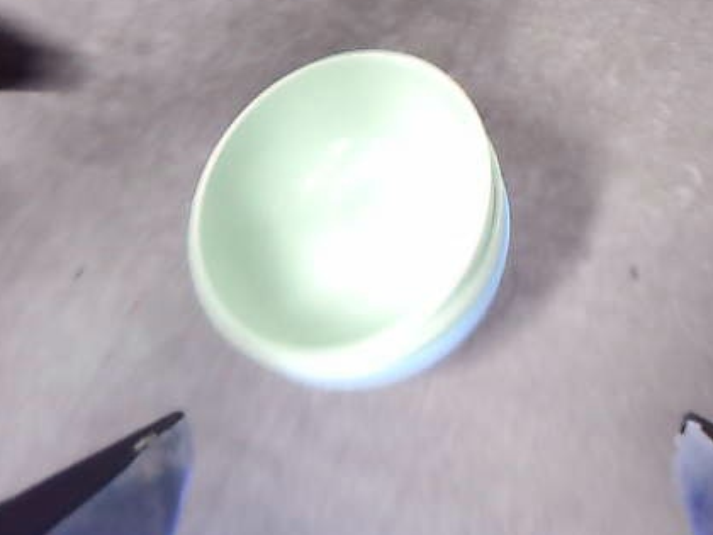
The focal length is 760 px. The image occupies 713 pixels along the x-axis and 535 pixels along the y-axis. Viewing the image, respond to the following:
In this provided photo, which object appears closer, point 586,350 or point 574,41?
point 586,350

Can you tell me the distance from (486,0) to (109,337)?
27.7cm

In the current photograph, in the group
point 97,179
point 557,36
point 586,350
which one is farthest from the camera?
point 97,179

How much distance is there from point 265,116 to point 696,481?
0.293 meters

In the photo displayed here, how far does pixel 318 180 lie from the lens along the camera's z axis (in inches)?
15.24

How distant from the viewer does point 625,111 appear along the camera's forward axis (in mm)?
379

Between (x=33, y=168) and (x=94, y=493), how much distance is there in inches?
17.17

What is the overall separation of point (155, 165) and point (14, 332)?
119 millimetres

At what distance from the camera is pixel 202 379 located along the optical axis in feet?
1.313

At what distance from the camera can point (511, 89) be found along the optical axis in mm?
404

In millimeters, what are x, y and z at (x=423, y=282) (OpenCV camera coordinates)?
(32, 7, 367)

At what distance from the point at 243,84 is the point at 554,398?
0.255 m

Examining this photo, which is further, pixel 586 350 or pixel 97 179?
pixel 97 179

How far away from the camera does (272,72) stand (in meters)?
0.454

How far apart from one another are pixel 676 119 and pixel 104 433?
329 millimetres

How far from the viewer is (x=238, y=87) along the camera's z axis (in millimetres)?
457

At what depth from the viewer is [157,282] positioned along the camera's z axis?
428 mm

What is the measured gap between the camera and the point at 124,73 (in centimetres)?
48.5

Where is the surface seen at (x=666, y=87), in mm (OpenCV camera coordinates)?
(156, -91, 377)

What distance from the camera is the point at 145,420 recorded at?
402 mm

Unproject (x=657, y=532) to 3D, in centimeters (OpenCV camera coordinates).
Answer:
(3.5, 3.1, 8.7)

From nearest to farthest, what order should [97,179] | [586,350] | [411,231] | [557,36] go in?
[586,350]
[411,231]
[557,36]
[97,179]

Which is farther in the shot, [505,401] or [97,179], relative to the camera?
[97,179]
